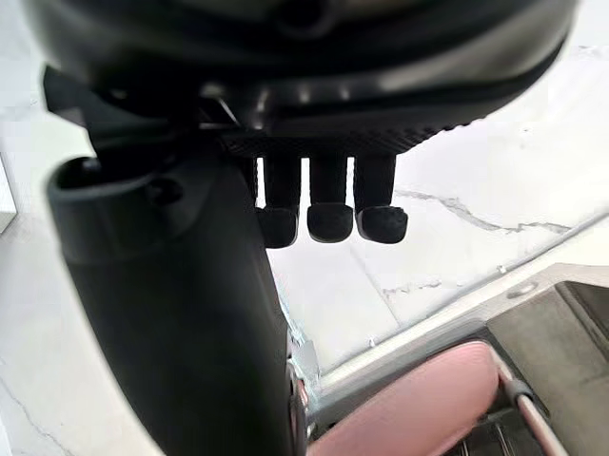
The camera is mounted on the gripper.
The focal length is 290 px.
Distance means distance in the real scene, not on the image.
The distance separating pixel (293, 420) and pixel (241, 192) is roughly 6 centimeters.
Measured point to point, pixel (566, 400) and pixel (549, 356) are 3 centimeters apart.
Of pixel (293, 420) and pixel (566, 400), the shallower in depth is pixel (293, 420).
Between pixel (587, 139) and pixel (40, 358), the distance is 116 centimeters.
